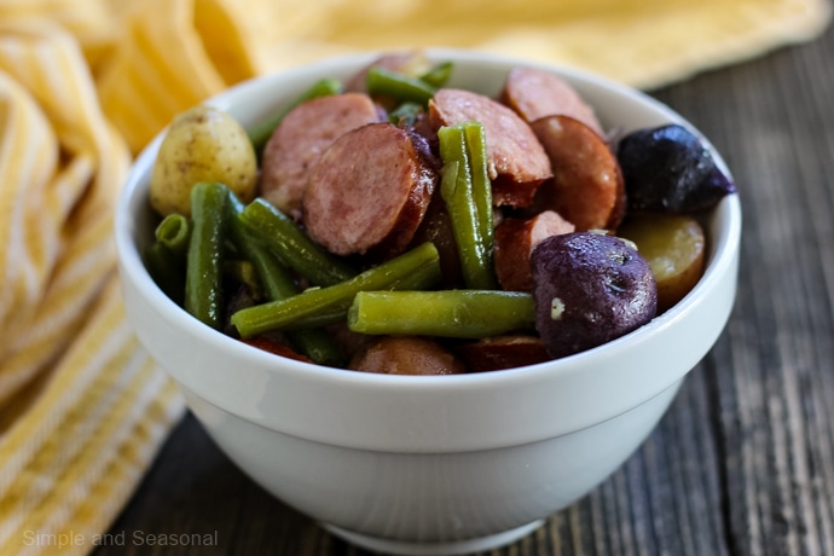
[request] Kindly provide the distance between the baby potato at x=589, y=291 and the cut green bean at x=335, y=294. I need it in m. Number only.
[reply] 0.059
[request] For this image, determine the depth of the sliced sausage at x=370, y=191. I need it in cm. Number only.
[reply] 31.8
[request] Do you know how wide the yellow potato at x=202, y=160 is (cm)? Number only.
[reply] 2.7
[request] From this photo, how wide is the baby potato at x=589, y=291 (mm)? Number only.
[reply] 26
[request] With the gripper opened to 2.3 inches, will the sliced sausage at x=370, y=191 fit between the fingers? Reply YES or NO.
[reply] YES
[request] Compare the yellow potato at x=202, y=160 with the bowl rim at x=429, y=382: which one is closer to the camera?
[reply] bowl rim
